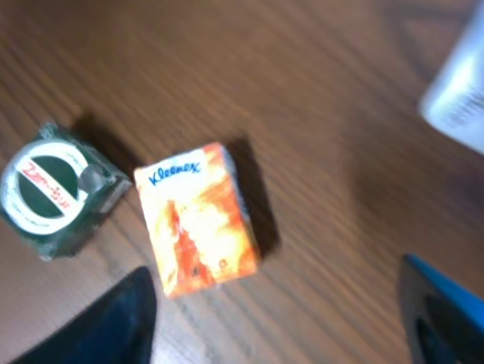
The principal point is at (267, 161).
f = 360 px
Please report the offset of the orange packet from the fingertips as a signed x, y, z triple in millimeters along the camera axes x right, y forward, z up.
(-39, 99, 12)
